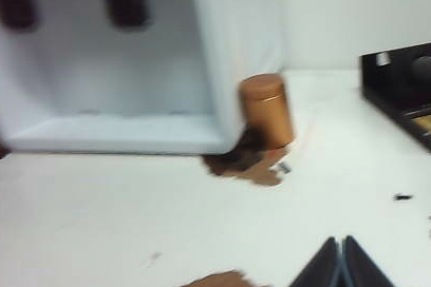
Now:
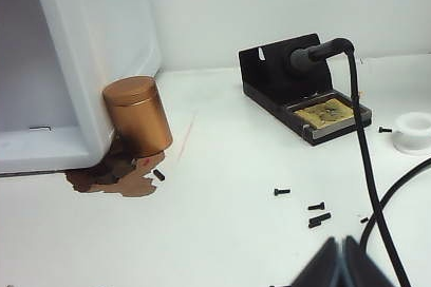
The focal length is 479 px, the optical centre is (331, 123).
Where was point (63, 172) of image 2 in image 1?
[200, 156]
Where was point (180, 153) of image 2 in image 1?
[302, 149]
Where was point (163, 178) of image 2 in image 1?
[287, 171]
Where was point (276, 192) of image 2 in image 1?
[396, 197]
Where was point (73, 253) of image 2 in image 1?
[209, 232]
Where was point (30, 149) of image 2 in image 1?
[171, 132]
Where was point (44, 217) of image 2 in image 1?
[184, 196]
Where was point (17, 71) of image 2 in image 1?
[167, 61]
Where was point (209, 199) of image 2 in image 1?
[332, 197]
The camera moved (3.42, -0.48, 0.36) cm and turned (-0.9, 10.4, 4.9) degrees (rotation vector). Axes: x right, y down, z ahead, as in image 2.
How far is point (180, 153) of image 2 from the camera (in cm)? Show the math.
In image 1: (302, 149)
Lens distortion: small
Corrected for the turn = (302, 149) rotated by (0.9, -10.4, -4.9) degrees = (215, 148)
Shift in x = 215 − 180 = 35 px
Pixels from centre = 215 − 331 = -116 px
Depth = (focal length × move right − pixels from centre × move ahead) ÷ shift = (479 × 3.42 − (-116) × 0.36) ÷ 35 = (1638.18 − (-41.76)) ÷ 35 = 1679.94 ÷ 35 = 48.0 cm
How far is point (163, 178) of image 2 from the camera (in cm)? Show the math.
In image 1: (287, 171)
Lens distortion: small
Corrected for the turn = (287, 171) rotated by (0.9, -10.4, -4.9) degrees = (201, 172)
Shift in x = 201 − 163 = 38 px
Pixels from centre = 201 − 331 = -130 px
Depth = (focal length × move right − pixels from centre × move ahead) ÷ shift = (479 × 3.42 − (-130) × 0.36) ÷ 38 = (1638.18 − (-46.8)) ÷ 38 = 1684.98 ÷ 38 = 44.3 cm
